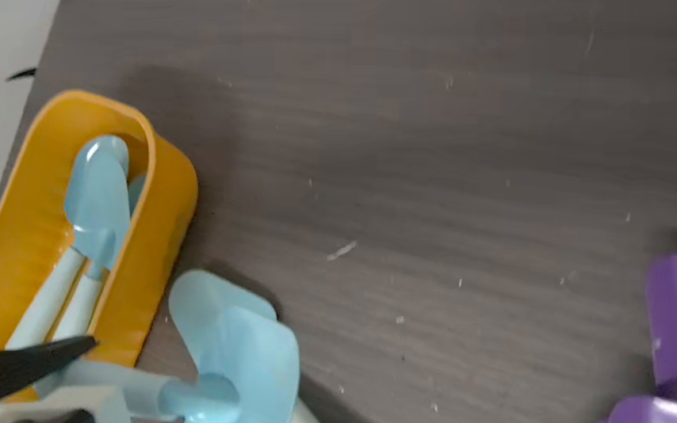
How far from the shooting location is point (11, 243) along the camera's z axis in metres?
0.451

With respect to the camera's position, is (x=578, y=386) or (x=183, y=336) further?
(x=183, y=336)

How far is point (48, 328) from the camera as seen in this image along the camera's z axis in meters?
0.453

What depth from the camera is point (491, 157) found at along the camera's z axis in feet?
1.110

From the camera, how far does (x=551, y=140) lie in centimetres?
32.5

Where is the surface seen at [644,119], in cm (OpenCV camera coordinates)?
(16.8, -4.5, 30.6)

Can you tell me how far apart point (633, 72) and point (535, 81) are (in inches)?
2.05

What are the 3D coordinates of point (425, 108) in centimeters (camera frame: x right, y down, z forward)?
(5.7, -6.2, 36.9)

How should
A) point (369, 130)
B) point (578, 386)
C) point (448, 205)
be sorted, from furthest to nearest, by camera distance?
point (369, 130) → point (448, 205) → point (578, 386)

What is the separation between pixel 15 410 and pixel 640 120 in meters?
0.327

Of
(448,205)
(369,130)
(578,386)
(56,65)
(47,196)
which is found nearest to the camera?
(578,386)

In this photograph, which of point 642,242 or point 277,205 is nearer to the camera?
point 642,242

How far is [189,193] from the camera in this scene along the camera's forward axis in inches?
16.24

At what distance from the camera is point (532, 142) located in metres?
0.330

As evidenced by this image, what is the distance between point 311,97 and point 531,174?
0.174 meters

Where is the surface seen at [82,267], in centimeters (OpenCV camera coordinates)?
(-22.6, 4.8, 46.1)

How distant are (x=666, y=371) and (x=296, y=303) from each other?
221 millimetres

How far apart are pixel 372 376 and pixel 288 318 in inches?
2.91

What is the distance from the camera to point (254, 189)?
0.416 metres

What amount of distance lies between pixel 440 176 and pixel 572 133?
8.0 centimetres

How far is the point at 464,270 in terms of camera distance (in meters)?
0.325

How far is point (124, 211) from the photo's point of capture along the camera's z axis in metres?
0.426
